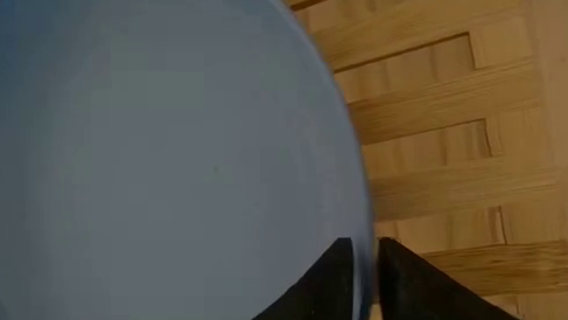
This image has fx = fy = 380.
Input: fingertips to the blue plate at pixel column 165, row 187, forward component along the tool axis only?
Output: ~3.7 cm
Input: On which side, left or right, of the fingers is the blue plate?
Output: Left
Input: In the wrist image, what vertical offset does the blue plate have from the end effector's pointing axis?
Output: 0.9 cm up
